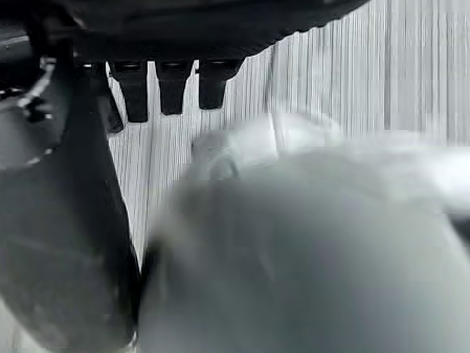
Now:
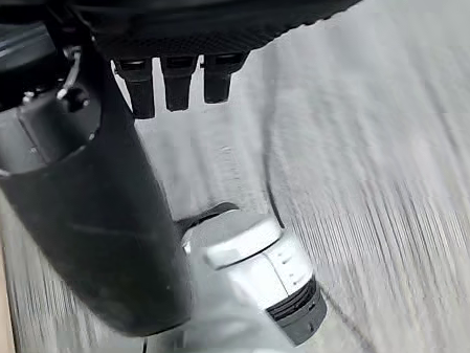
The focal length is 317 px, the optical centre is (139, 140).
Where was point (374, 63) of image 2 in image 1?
[348, 49]
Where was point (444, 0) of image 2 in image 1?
[445, 8]
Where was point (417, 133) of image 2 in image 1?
[359, 128]
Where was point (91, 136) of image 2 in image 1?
moved
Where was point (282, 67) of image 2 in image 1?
hidden
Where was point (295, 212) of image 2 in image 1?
[218, 164]
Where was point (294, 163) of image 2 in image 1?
[235, 121]
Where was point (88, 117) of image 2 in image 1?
moved
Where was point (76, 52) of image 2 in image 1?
on the gripper
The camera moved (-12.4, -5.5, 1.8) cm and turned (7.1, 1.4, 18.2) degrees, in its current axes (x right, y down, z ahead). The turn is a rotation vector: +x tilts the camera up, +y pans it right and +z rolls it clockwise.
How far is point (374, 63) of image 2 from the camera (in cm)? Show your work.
Same point in image 1: (348, 49)
Lens distortion: small
Without the rotation = (348, 49) rotated by (-7.1, -1.4, -18.2) degrees = (299, 35)
Shift in x = 299 - 374 = -75 px
Pixels from centre = 299 - 139 = 160 px
Depth = (focal length * move right - pixels from centre * move ahead) / shift = (317 * (-12.4) - 160 * 1.8) / (-75) = (-3930.8 - 288) / (-75) = -4218.8 / (-75) = 56.3 cm
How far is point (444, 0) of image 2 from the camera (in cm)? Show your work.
Same point in image 1: (445, 8)
Lens distortion: small
Without the rotation = (445, 8) rotated by (-7.1, -1.4, -18.2) degrees = (368, -26)
Shift in x = 368 - 444 = -76 px
Pixels from centre = 368 - 139 = 229 px
Depth = (focal length * move right - pixels from centre * move ahead) / shift = (317 * (-12.4) - 229 * 1.8) / (-76) = (-3930.8 - 412.2) / (-76) = -4343 / (-76) = 57.1 cm
